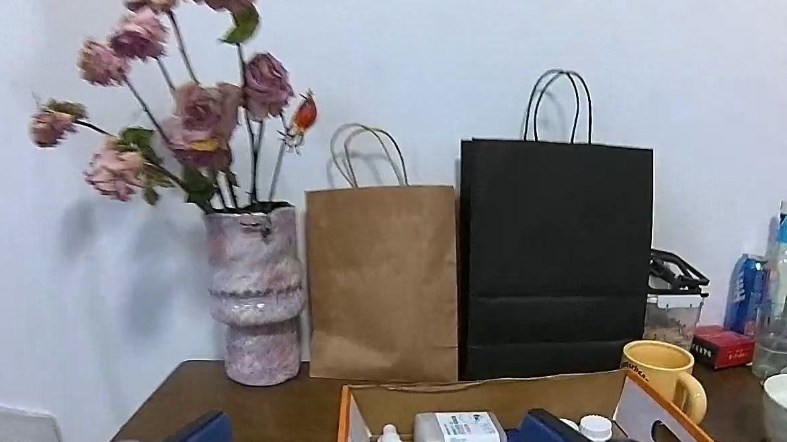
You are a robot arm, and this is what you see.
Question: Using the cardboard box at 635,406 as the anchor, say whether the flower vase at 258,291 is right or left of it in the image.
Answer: left

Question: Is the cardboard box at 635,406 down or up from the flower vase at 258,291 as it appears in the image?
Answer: down

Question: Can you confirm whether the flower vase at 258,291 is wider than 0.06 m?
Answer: yes

